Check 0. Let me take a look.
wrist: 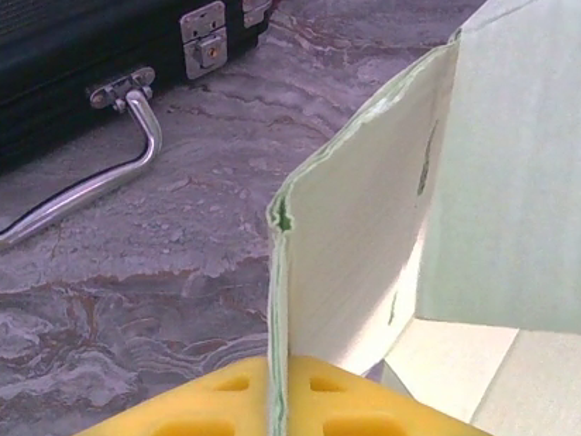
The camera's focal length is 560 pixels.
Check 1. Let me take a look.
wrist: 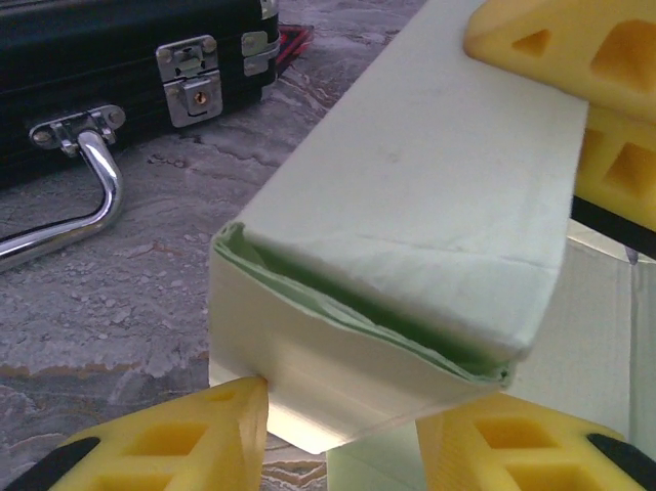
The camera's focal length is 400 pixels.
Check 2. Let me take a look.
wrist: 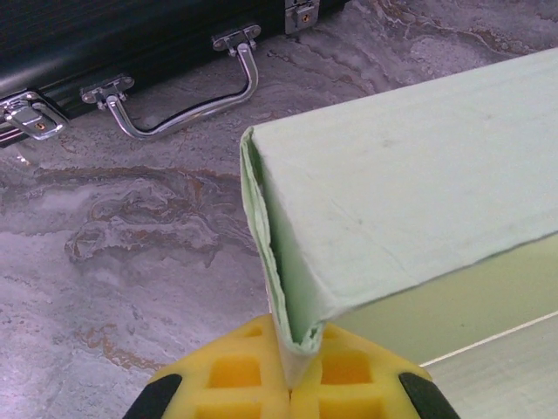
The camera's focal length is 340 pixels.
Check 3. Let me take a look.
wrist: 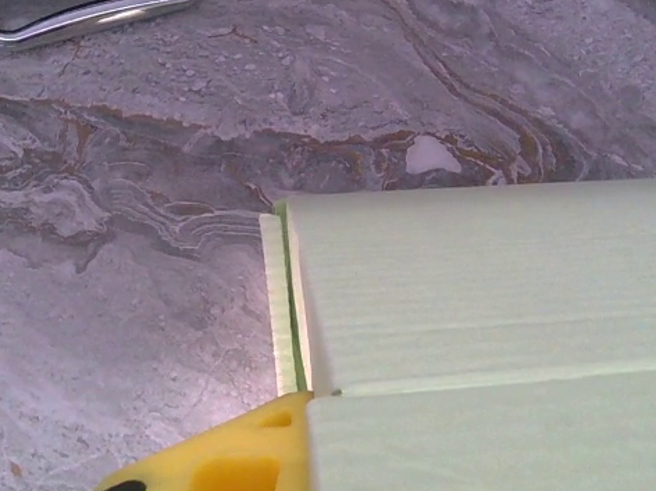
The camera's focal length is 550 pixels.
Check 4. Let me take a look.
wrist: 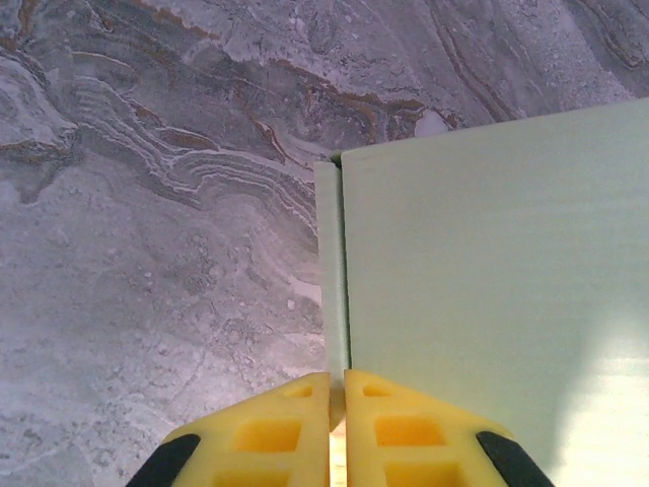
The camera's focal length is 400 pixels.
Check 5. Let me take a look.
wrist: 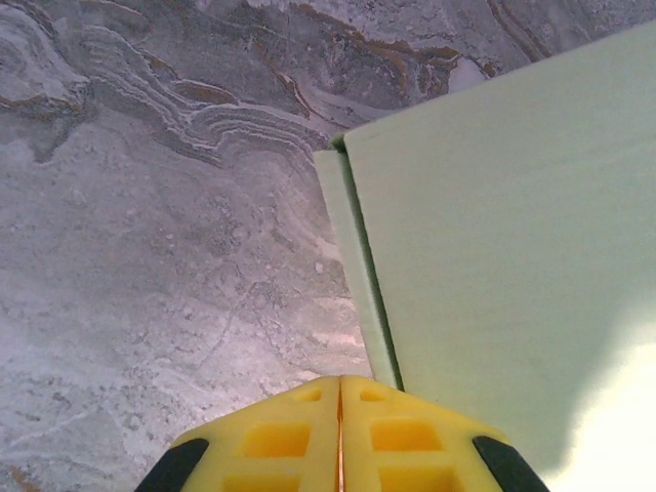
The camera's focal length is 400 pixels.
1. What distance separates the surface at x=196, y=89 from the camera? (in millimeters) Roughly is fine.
108
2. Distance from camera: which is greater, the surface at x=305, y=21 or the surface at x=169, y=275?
surface at x=305, y=21
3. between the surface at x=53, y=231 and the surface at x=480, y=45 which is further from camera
surface at x=480, y=45
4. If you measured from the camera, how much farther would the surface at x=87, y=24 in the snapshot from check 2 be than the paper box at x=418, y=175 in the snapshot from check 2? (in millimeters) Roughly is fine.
127
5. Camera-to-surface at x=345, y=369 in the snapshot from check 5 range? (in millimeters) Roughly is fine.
116
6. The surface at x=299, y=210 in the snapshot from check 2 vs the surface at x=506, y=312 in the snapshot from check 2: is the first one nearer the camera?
Yep
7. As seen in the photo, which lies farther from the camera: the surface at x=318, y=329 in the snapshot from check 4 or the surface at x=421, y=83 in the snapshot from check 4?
surface at x=421, y=83 in the snapshot from check 4
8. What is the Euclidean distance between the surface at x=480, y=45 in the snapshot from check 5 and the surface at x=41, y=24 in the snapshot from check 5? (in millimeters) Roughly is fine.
139
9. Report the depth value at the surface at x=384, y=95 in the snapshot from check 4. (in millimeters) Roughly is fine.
150
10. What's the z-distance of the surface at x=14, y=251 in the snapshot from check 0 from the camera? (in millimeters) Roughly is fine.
244
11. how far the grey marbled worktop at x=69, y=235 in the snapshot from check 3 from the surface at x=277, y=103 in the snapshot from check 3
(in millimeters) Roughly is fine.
93
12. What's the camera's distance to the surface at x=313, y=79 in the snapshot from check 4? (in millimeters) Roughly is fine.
137
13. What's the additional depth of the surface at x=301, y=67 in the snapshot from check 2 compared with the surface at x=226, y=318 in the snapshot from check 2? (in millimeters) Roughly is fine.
41
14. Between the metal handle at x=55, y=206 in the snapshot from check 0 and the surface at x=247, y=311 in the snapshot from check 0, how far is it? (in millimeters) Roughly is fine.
101
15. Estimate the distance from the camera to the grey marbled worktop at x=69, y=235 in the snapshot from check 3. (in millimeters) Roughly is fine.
187
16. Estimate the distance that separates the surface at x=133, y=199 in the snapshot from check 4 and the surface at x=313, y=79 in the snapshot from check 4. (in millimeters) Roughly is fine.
72
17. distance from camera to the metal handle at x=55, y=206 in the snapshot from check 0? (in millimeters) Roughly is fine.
249
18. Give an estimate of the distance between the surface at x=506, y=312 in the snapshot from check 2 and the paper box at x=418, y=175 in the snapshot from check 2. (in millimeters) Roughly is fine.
113
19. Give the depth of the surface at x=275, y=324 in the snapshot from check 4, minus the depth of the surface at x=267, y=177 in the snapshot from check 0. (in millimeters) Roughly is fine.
-157
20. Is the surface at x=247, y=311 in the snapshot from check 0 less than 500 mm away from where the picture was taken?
Yep
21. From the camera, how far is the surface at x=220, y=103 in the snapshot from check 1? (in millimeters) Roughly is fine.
197
